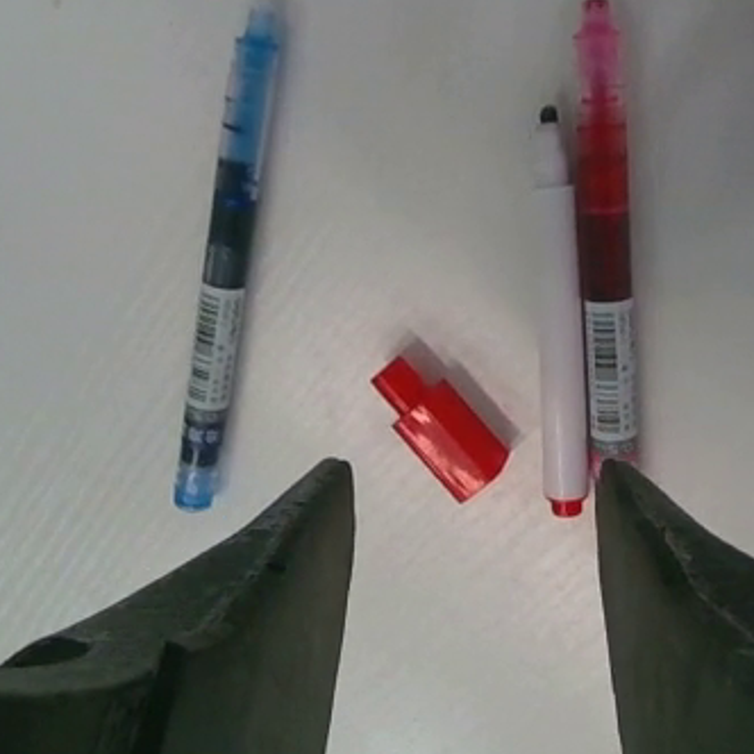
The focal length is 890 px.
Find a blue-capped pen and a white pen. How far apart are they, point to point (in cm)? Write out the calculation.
Blue-capped pen: pixel (257, 51), depth ≈ 18.0 cm
White pen: pixel (559, 303), depth ≈ 18.2 cm
Gap across the image ≈ 8.0 cm
Depth gap = 18.2 - 18.0 = 0.2 cm
Straight-line distance = √(gap across the image² + depth gap²) = √(8.0² + 0.2²) = 8.0 cm
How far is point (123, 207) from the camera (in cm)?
20.2
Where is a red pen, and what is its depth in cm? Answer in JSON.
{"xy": [605, 262], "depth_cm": 17.7}
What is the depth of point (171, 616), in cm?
8.3
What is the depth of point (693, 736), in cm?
8.4
